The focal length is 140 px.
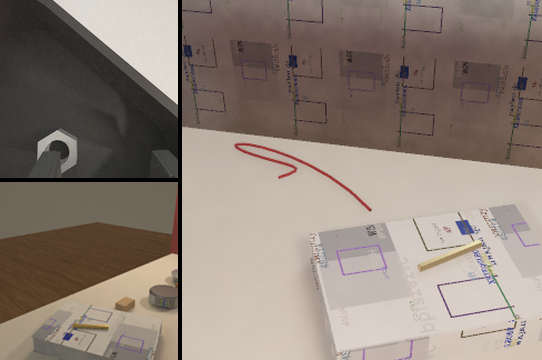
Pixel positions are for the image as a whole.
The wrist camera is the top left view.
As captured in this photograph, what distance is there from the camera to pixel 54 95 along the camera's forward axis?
0.12m

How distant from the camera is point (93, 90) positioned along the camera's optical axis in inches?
4.62

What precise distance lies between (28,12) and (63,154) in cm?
10.8

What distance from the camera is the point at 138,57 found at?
127 millimetres

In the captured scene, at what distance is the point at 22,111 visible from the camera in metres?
0.11

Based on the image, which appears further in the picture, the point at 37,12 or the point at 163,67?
the point at 163,67

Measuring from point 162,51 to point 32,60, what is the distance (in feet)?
0.38

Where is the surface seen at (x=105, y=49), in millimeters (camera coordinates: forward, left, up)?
(83, -10, 23)

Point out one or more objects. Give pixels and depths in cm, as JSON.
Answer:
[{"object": "tray", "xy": [74, 99], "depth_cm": 11.6}, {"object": "nut", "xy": [68, 140], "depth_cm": 9.7}]

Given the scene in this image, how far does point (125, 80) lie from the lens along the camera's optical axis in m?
0.09

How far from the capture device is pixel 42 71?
11.9 centimetres

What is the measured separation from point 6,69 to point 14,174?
81mm

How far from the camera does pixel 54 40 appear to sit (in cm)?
12.4

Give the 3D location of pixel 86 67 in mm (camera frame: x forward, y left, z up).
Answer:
(121, 2, 18)

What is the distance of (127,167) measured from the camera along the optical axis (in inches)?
4.25

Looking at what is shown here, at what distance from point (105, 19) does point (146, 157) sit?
124mm
